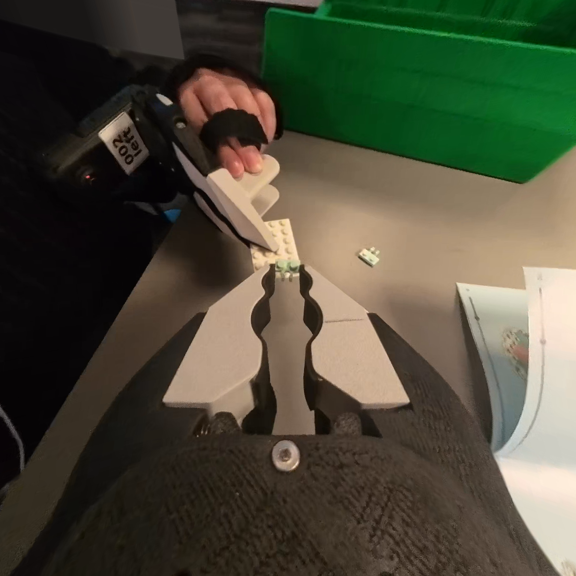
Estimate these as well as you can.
**Question:** How far is the point at x=540, y=496 away from the point at x=357, y=378? I need it in millimetres.
**Answer:** 178 millimeters

**Question:** Please tell me the depth of the point at x=91, y=89 as seen from the camera. I need it in millimetres.
**Answer:** 229 millimeters

**Question:** From the camera, how far is the point at x=357, y=378? I need it in millimetres.
**Answer:** 70 millimeters

**Question:** Range to the point at x=219, y=46? I need it in millimetres.
**Answer:** 1776 millimeters

**Question:** What is the true 3D distance from the point at x=91, y=89 to the point at x=219, y=46? I need it in millimetres.
**Answer:** 2238 millimeters

